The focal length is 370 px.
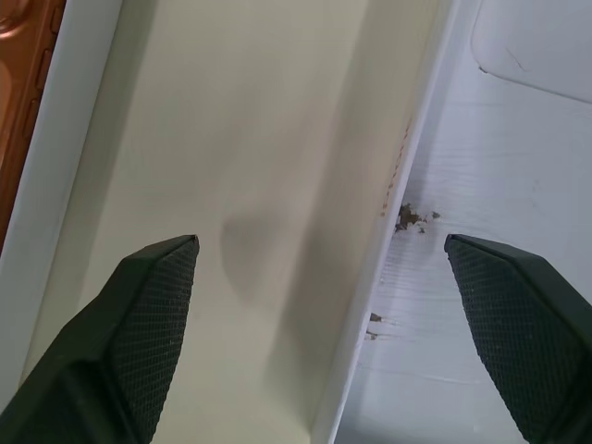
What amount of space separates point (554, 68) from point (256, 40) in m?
0.098

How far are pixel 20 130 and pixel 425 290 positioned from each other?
127 millimetres

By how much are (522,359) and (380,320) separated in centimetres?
5.1

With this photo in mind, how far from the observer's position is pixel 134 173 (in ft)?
0.391

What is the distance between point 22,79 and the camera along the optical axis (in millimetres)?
94

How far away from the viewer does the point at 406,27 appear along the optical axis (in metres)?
0.119

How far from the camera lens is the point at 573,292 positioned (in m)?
0.066

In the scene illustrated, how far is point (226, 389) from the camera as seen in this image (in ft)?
0.394

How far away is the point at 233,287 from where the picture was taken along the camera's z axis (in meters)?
0.120

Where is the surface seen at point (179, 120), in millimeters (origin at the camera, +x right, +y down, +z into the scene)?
(-36, -33, 119)

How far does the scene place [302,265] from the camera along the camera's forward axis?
12.0 centimetres

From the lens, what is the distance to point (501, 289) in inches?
3.03

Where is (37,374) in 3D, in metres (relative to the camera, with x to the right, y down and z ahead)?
(-0.039, 0.023, 0.055)

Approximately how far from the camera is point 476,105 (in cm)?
11.9

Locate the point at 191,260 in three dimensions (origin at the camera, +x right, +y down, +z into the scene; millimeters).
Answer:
(-26, 10, 95)

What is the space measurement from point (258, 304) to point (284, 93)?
0.070 metres

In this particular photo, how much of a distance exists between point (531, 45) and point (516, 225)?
0.059 m

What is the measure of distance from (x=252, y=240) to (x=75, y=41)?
0.250ft
